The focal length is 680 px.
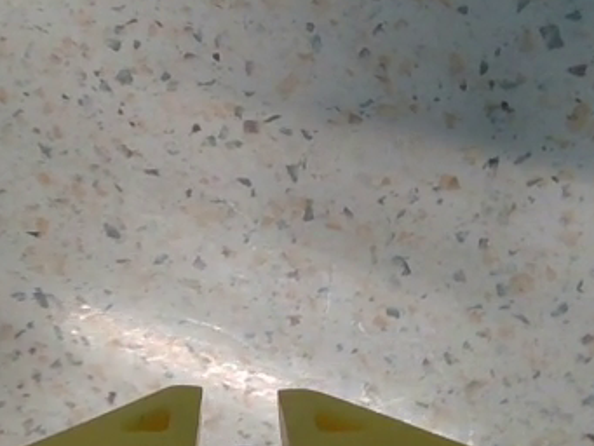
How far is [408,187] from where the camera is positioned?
138 mm

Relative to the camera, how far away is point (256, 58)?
0.135 m

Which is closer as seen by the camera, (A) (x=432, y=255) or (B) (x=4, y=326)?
(A) (x=432, y=255)

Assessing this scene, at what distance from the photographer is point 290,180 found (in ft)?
0.464

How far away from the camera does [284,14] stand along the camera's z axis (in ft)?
0.431

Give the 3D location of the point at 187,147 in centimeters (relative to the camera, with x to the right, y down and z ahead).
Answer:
(-2.3, -1.6, 14.3)

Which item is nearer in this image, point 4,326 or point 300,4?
point 300,4

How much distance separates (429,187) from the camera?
137 millimetres

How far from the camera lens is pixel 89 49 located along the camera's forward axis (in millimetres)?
140

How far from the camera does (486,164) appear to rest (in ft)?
0.440

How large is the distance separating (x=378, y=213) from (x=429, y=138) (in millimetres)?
18

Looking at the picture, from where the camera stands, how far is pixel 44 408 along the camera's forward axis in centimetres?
17.0

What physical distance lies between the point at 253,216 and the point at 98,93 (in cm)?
4.3

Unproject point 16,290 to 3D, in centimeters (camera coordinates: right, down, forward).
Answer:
(-6.8, 1.6, 16.1)

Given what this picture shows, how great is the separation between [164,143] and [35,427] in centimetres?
8.4

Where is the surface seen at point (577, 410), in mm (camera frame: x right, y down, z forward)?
(56, 37, 146)

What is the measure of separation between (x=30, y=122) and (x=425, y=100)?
0.281 feet

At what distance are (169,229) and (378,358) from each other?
0.053 metres

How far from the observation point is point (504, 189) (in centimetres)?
13.5

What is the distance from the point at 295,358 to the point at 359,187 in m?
0.041
